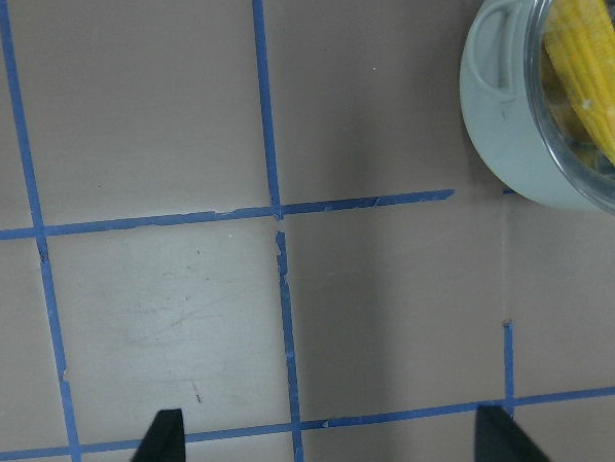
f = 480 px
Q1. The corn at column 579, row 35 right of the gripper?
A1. yes

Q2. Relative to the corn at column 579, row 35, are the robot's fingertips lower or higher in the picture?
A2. lower

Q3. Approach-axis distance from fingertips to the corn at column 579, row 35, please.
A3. about 250 millimeters

